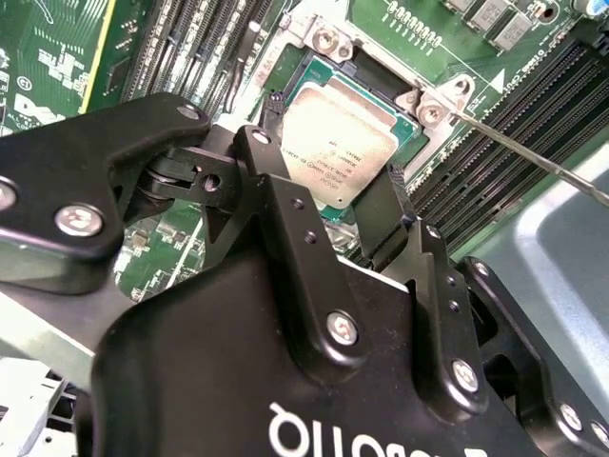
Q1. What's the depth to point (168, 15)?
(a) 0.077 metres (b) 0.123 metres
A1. (b)

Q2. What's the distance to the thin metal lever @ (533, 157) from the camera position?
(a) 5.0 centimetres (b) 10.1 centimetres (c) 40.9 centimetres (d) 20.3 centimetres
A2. (b)

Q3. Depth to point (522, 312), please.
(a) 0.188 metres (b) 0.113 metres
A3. (b)

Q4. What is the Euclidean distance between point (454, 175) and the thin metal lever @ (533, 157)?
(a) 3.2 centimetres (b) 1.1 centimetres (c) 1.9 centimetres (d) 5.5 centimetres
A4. (d)

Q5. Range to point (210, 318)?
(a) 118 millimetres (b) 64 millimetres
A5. (b)

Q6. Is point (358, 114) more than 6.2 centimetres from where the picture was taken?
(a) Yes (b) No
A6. (a)

